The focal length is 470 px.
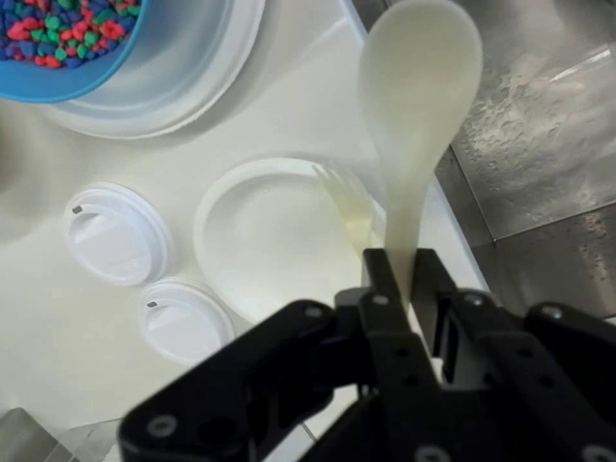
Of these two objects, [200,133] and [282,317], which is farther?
[200,133]

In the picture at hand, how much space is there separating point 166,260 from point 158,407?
11.36 inches

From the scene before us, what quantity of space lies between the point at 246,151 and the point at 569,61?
28.6cm

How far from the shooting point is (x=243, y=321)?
38.7 centimetres

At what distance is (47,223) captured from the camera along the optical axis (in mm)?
383

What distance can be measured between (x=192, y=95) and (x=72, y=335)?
297mm

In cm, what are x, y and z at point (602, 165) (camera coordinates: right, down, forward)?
(26.0, -5.7, 41.4)

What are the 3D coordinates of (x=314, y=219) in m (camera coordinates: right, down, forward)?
(0.004, -0.008, 0.319)

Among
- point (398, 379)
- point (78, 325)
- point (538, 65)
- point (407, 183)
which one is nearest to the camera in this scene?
point (398, 379)

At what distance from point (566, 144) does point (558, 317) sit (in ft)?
1.167

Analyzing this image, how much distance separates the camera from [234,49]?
0.260 metres

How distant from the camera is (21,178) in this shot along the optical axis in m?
0.365

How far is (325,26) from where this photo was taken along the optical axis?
0.256 m

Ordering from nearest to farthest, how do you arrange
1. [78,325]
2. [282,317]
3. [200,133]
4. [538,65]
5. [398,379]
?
1. [398,379]
2. [282,317]
3. [200,133]
4. [538,65]
5. [78,325]

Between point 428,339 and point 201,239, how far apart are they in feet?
0.753

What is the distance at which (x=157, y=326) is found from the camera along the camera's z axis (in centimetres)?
39.1

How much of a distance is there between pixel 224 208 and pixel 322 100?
10.1 centimetres

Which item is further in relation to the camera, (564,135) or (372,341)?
(564,135)

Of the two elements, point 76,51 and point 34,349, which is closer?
point 76,51

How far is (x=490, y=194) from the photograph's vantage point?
45.5cm

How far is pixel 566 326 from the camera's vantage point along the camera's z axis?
0.113m

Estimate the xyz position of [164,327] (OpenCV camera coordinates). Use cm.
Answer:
(-11.8, 8.0, 38.9)

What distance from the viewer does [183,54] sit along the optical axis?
27.2cm
